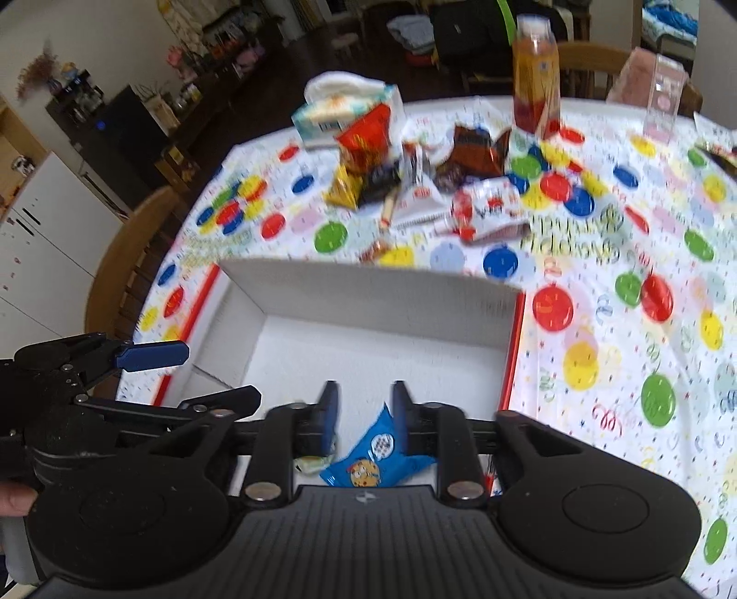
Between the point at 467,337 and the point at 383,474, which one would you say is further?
the point at 467,337

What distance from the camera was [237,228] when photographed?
50.4 centimetres

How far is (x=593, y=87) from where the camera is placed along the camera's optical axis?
1.937 feet

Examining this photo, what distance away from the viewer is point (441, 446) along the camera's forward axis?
73 millimetres

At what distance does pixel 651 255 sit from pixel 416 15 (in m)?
2.592

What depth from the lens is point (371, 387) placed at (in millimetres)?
324

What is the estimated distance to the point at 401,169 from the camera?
0.409 metres

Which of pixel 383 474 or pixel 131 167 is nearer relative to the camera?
pixel 383 474

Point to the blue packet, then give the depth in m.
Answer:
(376, 456), 0.262 m

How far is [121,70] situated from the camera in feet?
5.567

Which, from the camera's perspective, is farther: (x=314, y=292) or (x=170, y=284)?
(x=170, y=284)

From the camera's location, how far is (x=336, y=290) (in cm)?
30.1

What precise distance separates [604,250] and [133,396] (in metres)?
0.638

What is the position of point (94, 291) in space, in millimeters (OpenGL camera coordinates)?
(-547, 32, -540)

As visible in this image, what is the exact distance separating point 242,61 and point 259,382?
3.764m

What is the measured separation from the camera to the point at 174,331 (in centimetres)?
43.6

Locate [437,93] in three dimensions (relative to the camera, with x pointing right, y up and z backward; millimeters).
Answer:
(439, 1294, -1765)

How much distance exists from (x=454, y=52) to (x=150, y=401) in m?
1.867
